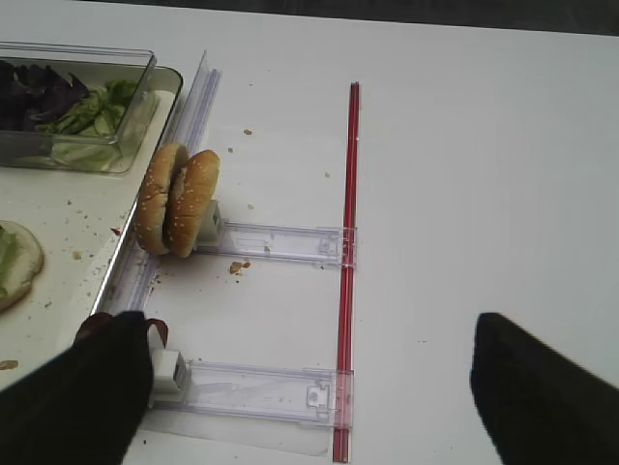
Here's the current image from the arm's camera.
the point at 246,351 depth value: 35.2 cm.
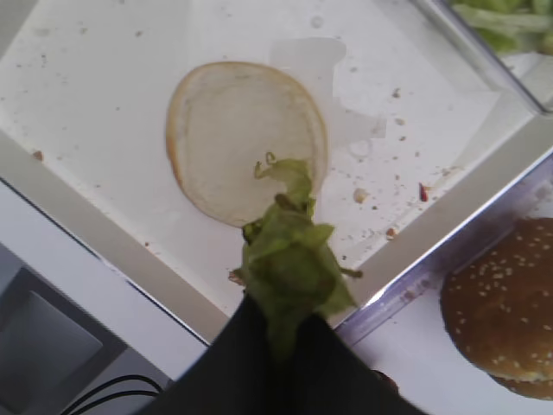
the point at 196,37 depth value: 22.9 cm.
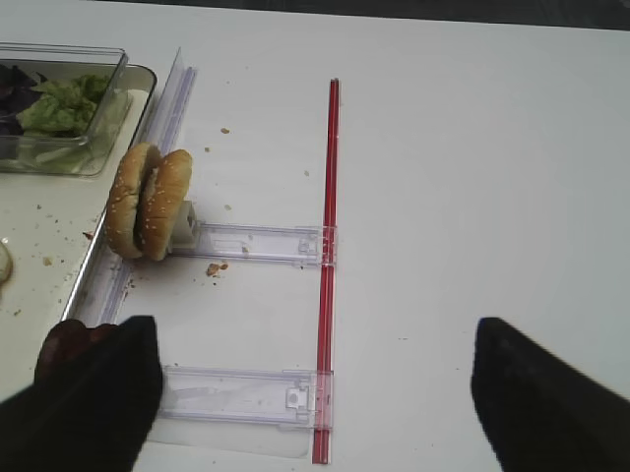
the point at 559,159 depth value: 48.7 cm.
